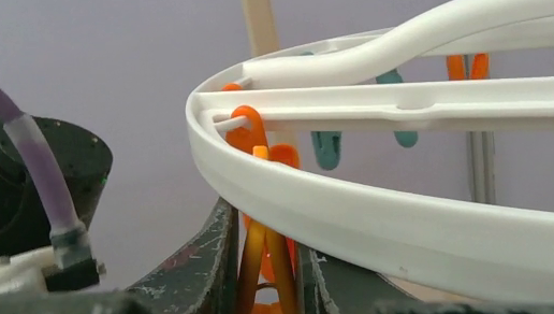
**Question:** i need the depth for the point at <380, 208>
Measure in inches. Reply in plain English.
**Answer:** The depth of the point at <380, 208> is 3.6 in.

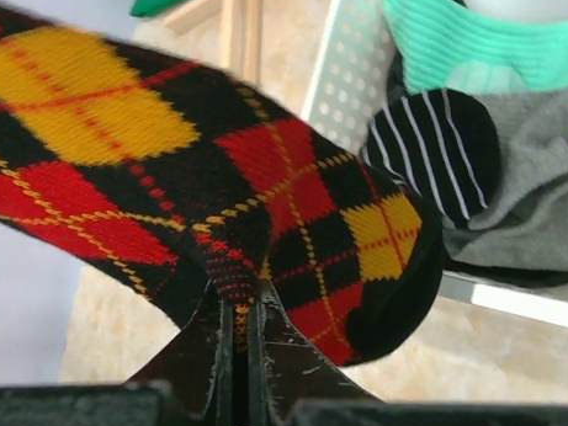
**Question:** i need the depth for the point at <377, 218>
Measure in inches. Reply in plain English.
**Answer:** The depth of the point at <377, 218> is 6.4 in.

